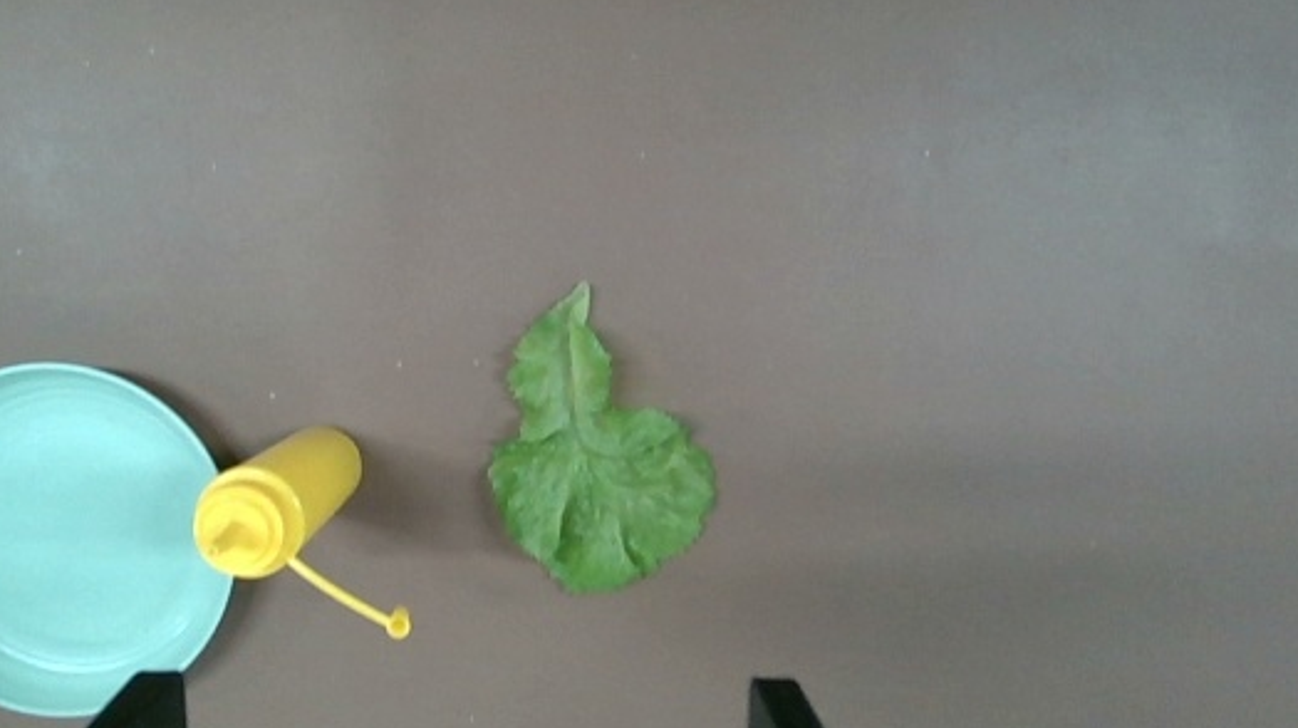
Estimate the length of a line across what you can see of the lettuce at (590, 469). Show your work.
True size ≈ 14.3 cm
Endpoints: (513, 360), (659, 566)
Size in pixels = √((659 - 513)² + (566 - 360)²) = 252 px
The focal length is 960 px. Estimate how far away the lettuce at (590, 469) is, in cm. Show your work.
Depth = focal length × true size / size in pixels = 960 × 14.3 / 252 = 54.5 cm
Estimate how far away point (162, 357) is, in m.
0.540
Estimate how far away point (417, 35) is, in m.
0.526
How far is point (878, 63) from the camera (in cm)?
52.6
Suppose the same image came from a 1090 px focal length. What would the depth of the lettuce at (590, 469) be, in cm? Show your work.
Depth = focal length × true size / size in pixels = 1090 × 14.3 / 252 = 61.9 cm
